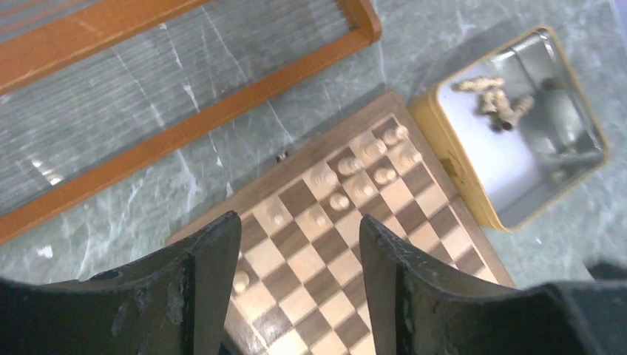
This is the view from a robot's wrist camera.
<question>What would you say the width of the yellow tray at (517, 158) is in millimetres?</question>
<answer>~190 mm</answer>
